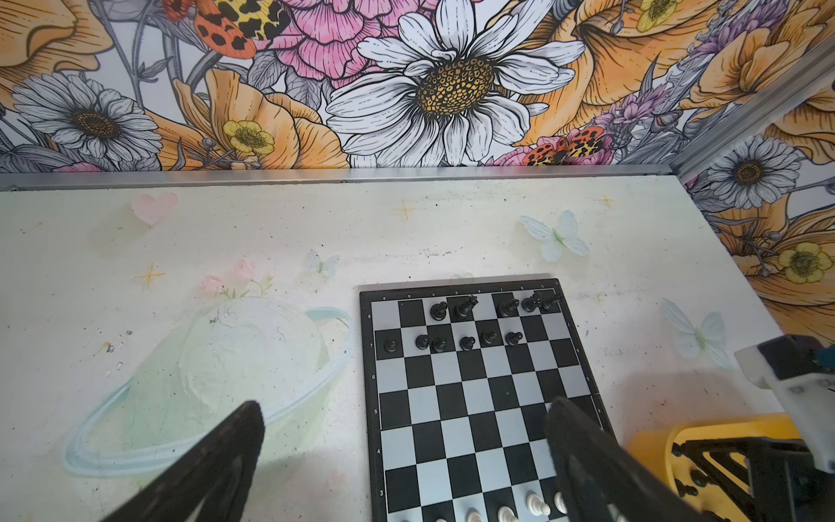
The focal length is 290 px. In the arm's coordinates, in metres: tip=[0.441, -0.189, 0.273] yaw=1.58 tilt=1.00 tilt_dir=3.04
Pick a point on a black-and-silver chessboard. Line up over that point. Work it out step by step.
Black-and-silver chessboard: at (459, 455)
Going straight down, the gripper lands at: (366, 431)
Error right in the picture ≈ 0.097 m
Error up in the picture ≈ -0.021 m
Picture right, in the arm's axes = (cos(yaw), sin(yaw)) = (cos(1.58), sin(1.58)) = (-0.009, 1.000)
Picture up, in the arm's axes = (-sin(yaw), cos(yaw)) = (-1.000, -0.009)
Move = error right * picture right + error up * picture up = 0.097 * (-0.009, 1.000) + (-0.021) * (-1.000, -0.009) = (0.020, 0.097) m
New position = tip + move = (0.441, -0.189) + (0.020, 0.097) = (0.461, -0.092) m
Length of the move = sqrt(0.020^2 + 0.097^2) = 0.099 m
Lined up to begin with (within 0.02 m)? 0.099 >= 0.02, so no
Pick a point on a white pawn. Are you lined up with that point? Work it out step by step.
White pawn: at (540, 506)
Going straight down, the gripper lands at: (366, 431)
Error right in the picture ≈ 0.176 m
Error up in the picture ≈ -0.063 m
Picture right, in the arm's axes = (cos(yaw), sin(yaw)) = (cos(1.58), sin(1.58)) = (-0.009, 1.000)
Picture up, in the arm's axes = (-sin(yaw), cos(yaw)) = (-1.000, -0.009)
Move = error right * picture right + error up * picture up = 0.176 * (-0.009, 1.000) + (-0.063) * (-1.000, -0.009) = (0.061, 0.177) m
New position = tip + move = (0.441, -0.189) + (0.061, 0.177) = (0.502, -0.012) m
Length of the move = sqrt(0.061^2 + 0.177^2) = 0.187 m
Lined up (within 0.02 m)? 0.187 >= 0.02, so no
